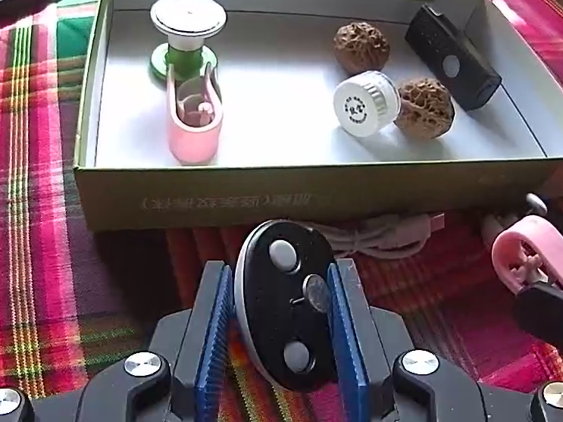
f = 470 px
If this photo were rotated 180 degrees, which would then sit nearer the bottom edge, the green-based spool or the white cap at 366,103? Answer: the green-based spool
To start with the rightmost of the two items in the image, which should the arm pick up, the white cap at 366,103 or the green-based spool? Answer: the white cap
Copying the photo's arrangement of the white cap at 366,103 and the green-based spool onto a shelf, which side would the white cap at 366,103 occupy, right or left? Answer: right
